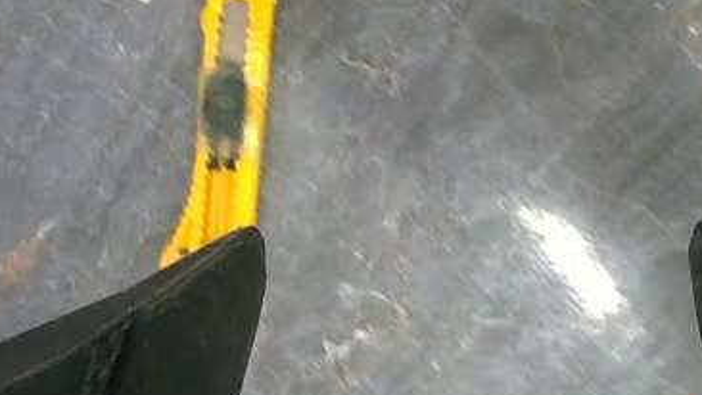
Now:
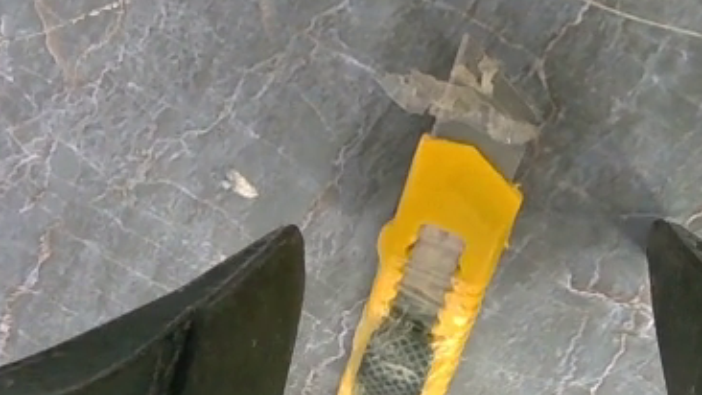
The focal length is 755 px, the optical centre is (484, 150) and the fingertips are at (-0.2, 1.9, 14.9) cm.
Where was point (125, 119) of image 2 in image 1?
out of view
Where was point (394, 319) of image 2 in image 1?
[218, 67]
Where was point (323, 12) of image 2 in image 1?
out of view
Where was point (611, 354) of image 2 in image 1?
[371, 108]
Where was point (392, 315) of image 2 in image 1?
[217, 64]
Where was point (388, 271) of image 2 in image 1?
[210, 35]
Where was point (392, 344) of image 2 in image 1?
[219, 83]
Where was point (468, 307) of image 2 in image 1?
[261, 49]
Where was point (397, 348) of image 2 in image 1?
[223, 85]
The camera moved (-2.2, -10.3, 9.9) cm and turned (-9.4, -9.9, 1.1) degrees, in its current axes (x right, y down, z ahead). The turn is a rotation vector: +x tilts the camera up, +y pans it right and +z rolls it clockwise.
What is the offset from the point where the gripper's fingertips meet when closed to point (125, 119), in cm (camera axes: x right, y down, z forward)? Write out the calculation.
Match in image 1: out of view, so can't triangulate
Depth ≈ 16.2 cm
Right of the camera = (x - centre x) · depth / focal length = (125 - 484) · 16.2 / 755 = -7.7 cm
Down from the camera = (y - centre y) · depth / focal length = (119 - 150) · 16.2 / 755 = -0.7 cm
Offset = (right, down, depth) - fingertips = (-7.7, -0.7, 16.2) - (-0.2, 1.9, 14.9) = (-7.5, -2.6, 1.3) cm
Between the fingers? no
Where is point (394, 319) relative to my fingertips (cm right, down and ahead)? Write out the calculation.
Match in image 1: (218, 67)
Lens distortion: small
Without the rotation = (218, 67) rotated by (9.4, 9.9, -1.1) degrees = (349, -51)
Shift in y = -51 - 319 = -370 px
Pixels from centre = -51 - 150 = -201 px
Depth = (focal length · move down - pixels from centre · move ahead) / shift = (755 · (-10.3) - (-201) · 9.9) / (-370) = (-7776.5 - (-1989.9)) / (-370) = -5786.6 / (-370) = 15.6 cm
Right of the camera = (x - centre x) · depth / focal length = (394 - 484) · 15.6 / 755 = -1.9 cm
Down from the camera = (y - centre y) · depth / focal length = (319 - 150) · 15.6 / 755 = 3.5 cm
Offset = (right, down, depth) - fingertips = (-1.9, 3.5, 15.6) - (-0.2, 1.9, 14.9) = (-1.7, 1.6, 0.7) cm
Between the fingers? maybe
